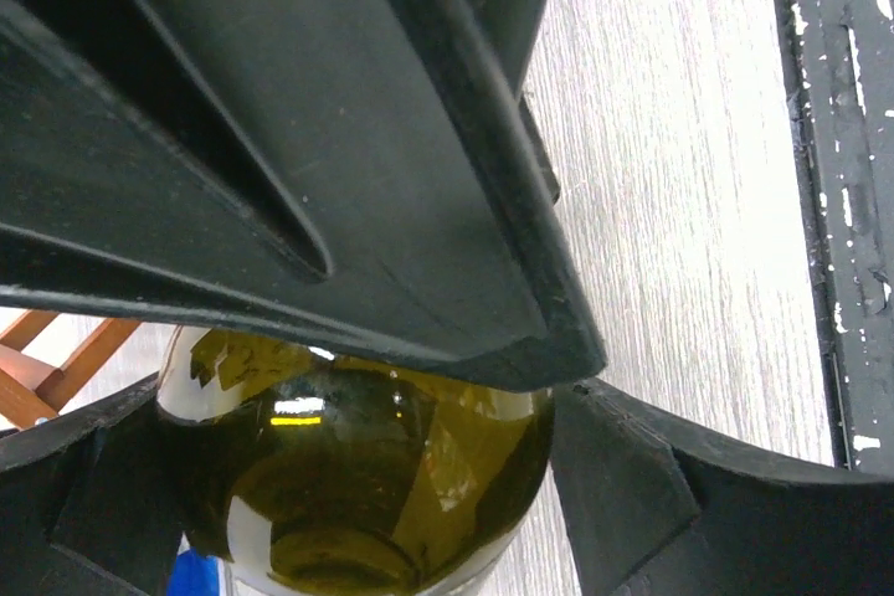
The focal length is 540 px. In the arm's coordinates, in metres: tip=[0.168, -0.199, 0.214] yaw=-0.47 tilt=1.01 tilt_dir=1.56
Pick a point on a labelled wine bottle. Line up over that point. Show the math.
Labelled wine bottle: pixel (356, 466)
Going straight down, the gripper lands at: (576, 329)
Gap right in the image: about 0.034 m (measured in the arm's xy plane; from this camera angle, the point appears left of the landing spot)
Gap up in the image: about -0.009 m
Image right, in the arm's axes = (cos(yaw), sin(yaw)) = (cos(-0.47), sin(-0.47)) = (0.892, -0.453)
Image up, in the arm's axes = (-sin(yaw), cos(yaw)) = (0.453, 0.892)
Move = gap right * image right + gap up * image up = 0.034 * (0.892, -0.453) + (-0.009) * (0.453, 0.892) = (0.026, -0.023) m
New position = tip + move = (0.168, -0.199) + (0.026, -0.023) = (0.194, -0.222) m
Length of the move = sqrt(0.026^2 + (-0.023)^2) = 0.035 m
Lined up already (within 0.02 m)? 0.035 >= 0.02, so no
